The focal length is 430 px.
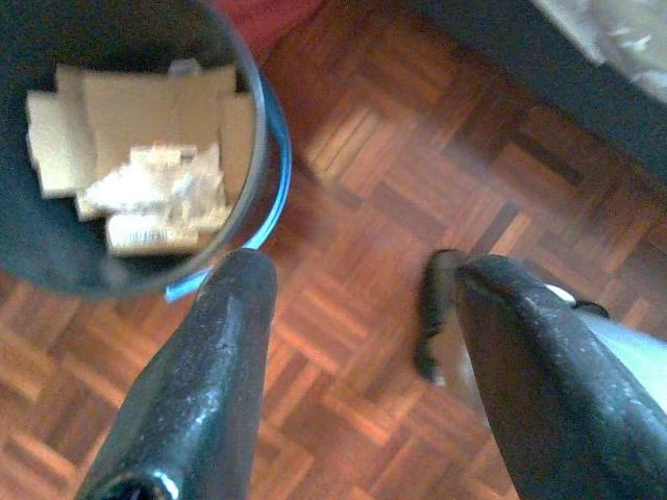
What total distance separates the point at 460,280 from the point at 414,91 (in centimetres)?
59.4

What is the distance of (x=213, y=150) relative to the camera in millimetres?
496

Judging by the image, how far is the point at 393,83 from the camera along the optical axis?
0.635m

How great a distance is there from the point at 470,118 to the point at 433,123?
0.056 metres

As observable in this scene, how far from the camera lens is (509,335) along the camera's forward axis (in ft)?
0.244

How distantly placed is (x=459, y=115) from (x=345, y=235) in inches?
9.80

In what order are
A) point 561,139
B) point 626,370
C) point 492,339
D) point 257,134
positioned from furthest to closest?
1. point 561,139
2. point 257,134
3. point 492,339
4. point 626,370

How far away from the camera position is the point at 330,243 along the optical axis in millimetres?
640

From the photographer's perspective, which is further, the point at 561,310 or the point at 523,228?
the point at 523,228

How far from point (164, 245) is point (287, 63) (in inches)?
13.46

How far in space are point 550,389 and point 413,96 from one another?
2.069 ft

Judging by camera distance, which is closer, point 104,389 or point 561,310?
point 561,310

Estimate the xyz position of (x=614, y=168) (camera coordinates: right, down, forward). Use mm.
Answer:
(422, -122, 624)

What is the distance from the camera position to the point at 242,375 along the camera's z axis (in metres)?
0.064

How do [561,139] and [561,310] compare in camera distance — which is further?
[561,139]

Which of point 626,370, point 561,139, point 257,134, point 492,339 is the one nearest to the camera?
point 626,370

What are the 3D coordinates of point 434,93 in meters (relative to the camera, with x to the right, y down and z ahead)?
(0.151, -0.235, 0.631)

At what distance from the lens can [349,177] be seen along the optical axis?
637mm

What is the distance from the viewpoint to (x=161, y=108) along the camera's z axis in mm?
514

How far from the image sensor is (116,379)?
2.187ft

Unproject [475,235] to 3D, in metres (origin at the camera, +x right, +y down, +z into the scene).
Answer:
(0.213, -0.020, 0.631)

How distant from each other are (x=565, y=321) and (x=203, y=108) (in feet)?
1.633

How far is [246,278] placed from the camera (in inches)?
3.23
